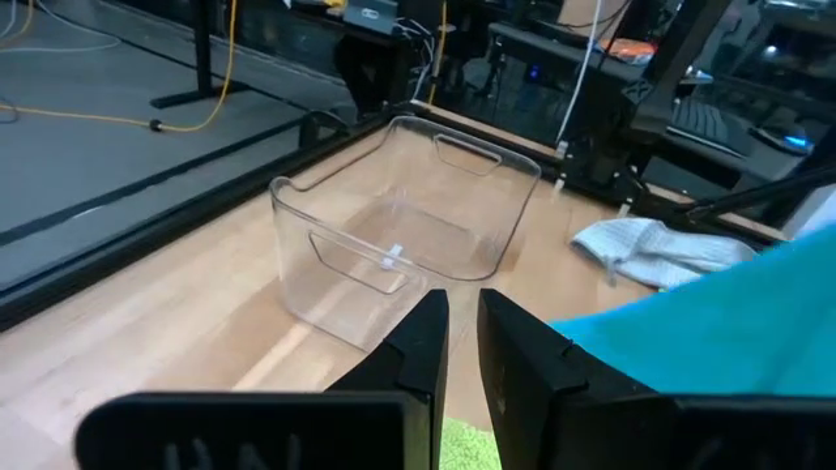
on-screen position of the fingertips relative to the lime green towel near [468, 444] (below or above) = Above.
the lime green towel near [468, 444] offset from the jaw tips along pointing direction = 9.1 cm.
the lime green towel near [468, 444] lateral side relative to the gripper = Right.
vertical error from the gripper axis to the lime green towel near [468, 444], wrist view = 13.9 cm down.
